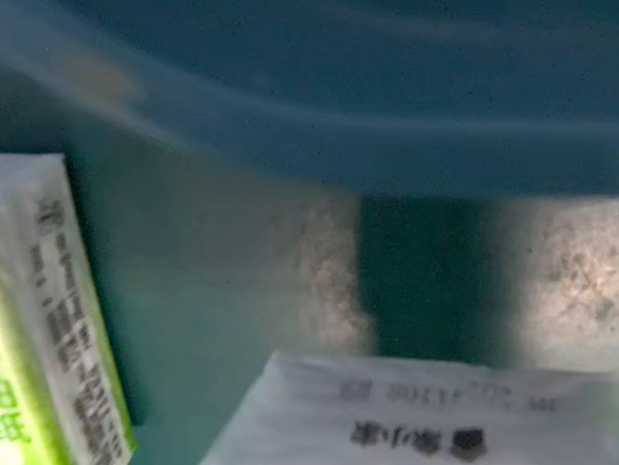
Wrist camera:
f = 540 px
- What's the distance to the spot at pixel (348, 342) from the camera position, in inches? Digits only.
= 5.3
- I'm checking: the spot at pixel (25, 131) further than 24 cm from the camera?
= No.
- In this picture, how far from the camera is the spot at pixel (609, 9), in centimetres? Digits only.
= 8.3
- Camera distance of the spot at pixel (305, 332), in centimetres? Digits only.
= 13.6
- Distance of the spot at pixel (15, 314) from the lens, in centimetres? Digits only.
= 12.0
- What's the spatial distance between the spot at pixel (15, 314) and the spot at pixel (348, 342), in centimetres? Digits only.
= 6.6
